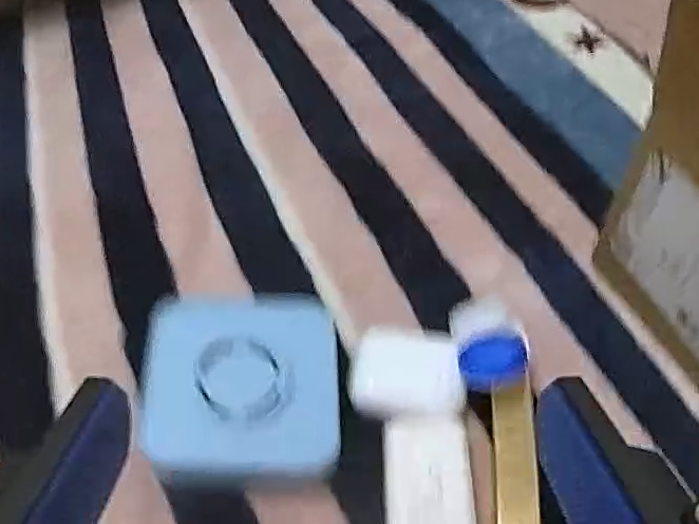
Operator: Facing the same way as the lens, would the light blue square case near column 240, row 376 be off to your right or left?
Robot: Left
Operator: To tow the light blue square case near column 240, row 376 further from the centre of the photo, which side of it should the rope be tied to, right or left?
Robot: Left
